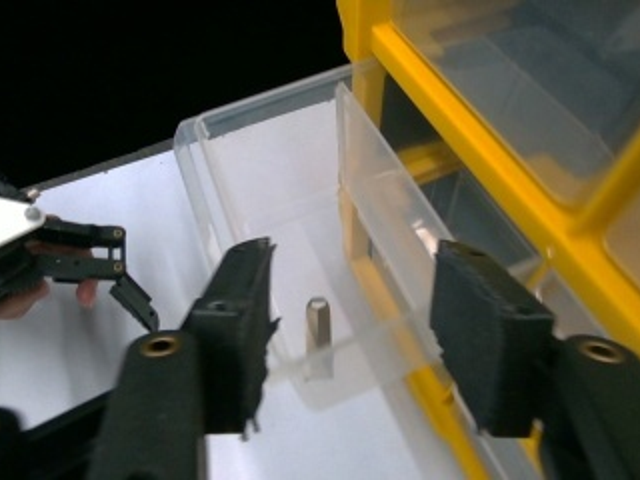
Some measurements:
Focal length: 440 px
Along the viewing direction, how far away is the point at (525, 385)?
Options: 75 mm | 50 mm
75 mm
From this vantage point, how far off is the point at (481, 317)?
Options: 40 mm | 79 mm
79 mm
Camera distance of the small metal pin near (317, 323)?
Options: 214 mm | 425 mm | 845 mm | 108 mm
214 mm
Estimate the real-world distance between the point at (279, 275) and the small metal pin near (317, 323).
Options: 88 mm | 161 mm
161 mm
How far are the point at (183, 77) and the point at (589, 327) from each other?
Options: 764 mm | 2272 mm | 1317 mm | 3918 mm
764 mm
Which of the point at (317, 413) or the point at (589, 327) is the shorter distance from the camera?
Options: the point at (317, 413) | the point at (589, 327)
the point at (589, 327)
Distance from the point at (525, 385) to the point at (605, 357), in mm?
13 mm
